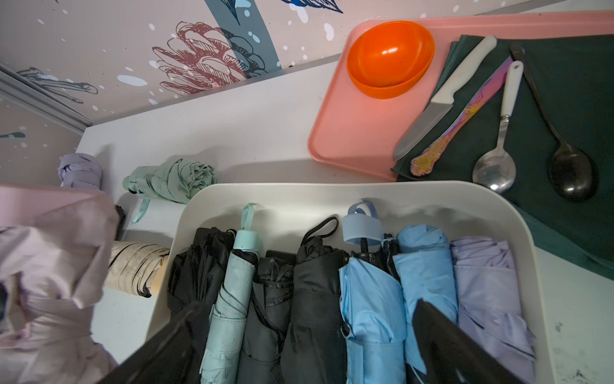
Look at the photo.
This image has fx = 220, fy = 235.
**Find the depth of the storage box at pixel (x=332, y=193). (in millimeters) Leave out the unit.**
252

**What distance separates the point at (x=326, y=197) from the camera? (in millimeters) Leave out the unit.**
265

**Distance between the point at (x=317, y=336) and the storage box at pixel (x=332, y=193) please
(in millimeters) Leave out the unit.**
135

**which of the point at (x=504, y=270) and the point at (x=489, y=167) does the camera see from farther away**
point at (x=489, y=167)

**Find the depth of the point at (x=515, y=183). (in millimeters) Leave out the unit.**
238

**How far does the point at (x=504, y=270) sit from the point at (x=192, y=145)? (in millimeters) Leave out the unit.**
502

